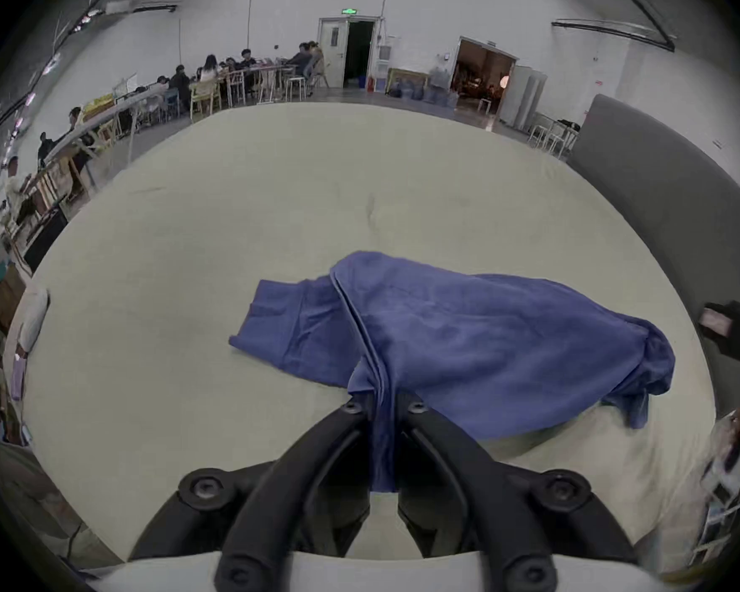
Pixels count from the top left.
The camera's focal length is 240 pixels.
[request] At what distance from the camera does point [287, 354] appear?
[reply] 16.4cm
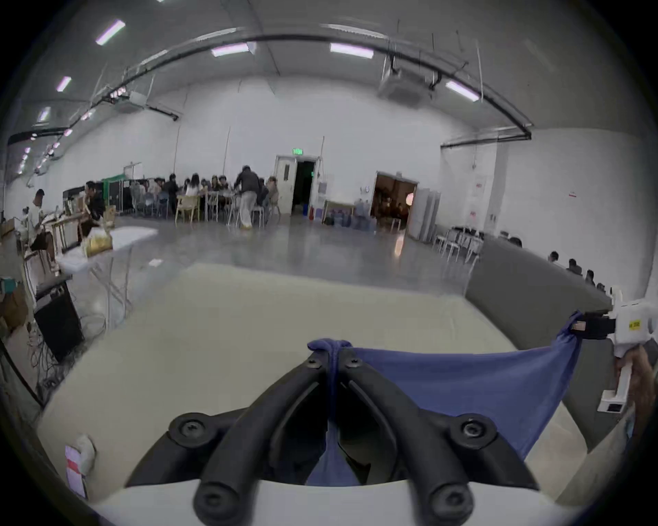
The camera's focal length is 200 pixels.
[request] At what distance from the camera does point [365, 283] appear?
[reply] 281.2cm
